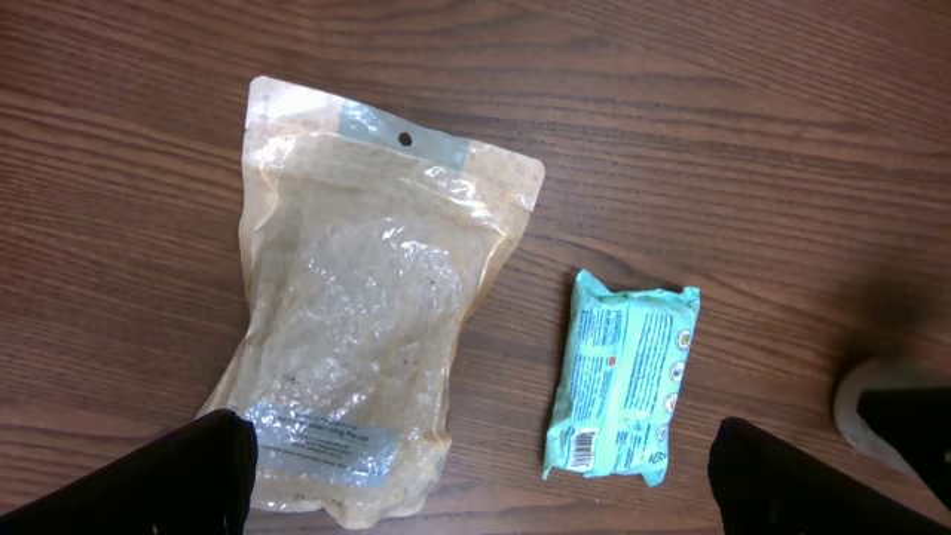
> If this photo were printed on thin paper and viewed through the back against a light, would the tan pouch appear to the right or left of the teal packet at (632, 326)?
right
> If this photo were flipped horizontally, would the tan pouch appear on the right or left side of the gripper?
right
